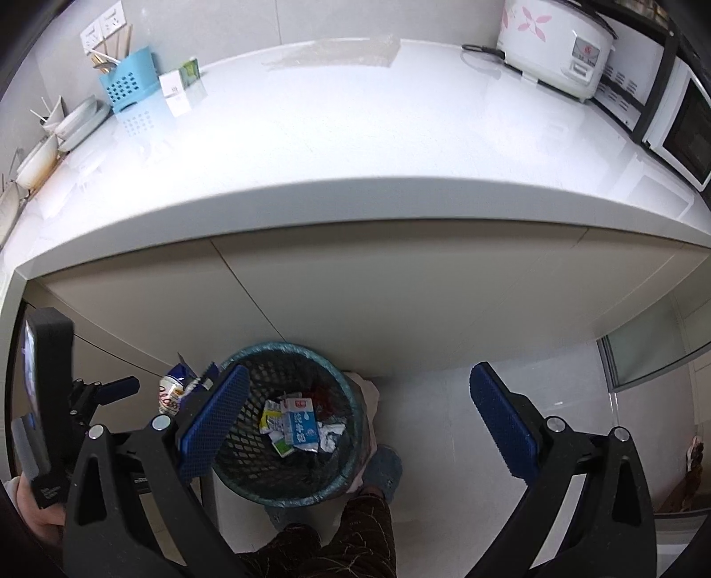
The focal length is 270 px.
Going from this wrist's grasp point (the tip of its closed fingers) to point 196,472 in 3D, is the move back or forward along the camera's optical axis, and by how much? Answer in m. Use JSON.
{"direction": "back", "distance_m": 0.073}

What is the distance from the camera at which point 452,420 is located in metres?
0.820

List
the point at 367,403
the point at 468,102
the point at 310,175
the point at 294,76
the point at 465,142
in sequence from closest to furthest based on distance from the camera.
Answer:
the point at 310,175 → the point at 465,142 → the point at 468,102 → the point at 294,76 → the point at 367,403

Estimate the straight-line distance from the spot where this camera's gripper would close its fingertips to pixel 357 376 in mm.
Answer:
585

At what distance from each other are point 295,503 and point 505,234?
0.449 meters

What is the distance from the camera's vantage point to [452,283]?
304mm

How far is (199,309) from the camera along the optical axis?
33.1 centimetres

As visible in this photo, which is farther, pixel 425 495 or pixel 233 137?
pixel 425 495

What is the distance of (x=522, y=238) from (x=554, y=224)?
0.038m

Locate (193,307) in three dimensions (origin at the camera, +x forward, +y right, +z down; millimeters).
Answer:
(324, -230, 24)

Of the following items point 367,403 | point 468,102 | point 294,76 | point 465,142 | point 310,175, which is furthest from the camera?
point 367,403

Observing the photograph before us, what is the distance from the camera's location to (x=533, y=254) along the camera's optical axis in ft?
0.846

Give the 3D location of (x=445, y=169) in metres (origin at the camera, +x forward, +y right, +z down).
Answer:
(0.156, 0.053, -0.076)

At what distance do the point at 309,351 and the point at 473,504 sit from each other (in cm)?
82.8

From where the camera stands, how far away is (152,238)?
6.69 inches

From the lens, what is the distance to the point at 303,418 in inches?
21.85

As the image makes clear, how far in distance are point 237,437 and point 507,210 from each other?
1.855 feet

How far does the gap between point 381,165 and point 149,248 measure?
0.230m

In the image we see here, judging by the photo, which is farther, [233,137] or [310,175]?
[233,137]

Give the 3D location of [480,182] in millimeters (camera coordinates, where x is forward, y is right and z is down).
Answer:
(156, 76, -70)

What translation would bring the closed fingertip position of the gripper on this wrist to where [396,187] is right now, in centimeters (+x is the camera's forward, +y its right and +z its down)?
(3.0, 2.0, -10.0)

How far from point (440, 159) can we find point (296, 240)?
0.432 feet

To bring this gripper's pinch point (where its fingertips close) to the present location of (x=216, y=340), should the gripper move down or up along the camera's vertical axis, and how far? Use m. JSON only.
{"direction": "down", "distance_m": 0.055}

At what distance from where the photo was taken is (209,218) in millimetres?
165

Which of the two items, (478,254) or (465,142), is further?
(478,254)

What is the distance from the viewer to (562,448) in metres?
0.049

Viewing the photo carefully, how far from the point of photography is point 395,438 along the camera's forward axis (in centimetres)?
80.0
